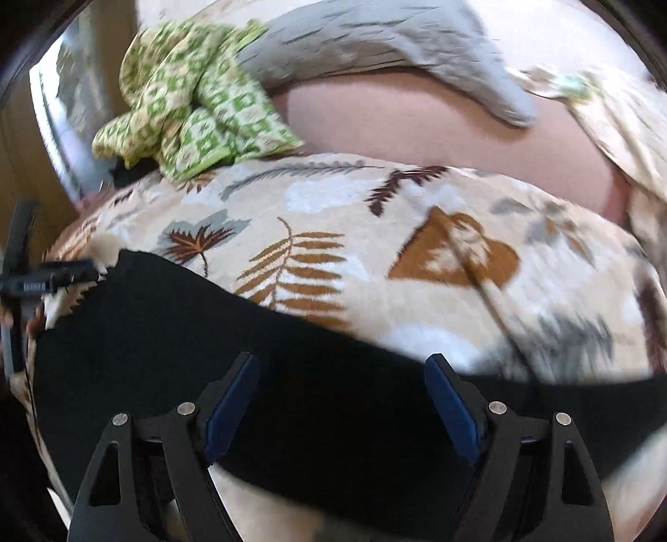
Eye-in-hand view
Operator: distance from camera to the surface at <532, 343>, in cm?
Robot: 15.4 cm from the camera.
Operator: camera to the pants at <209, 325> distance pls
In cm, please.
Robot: Its depth is about 15.4 cm.
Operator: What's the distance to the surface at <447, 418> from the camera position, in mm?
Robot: Maybe 82 mm.
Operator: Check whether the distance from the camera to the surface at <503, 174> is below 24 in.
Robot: Yes.
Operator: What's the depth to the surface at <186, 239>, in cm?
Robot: Maybe 28.7 cm.
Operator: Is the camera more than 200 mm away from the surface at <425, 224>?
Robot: Yes.
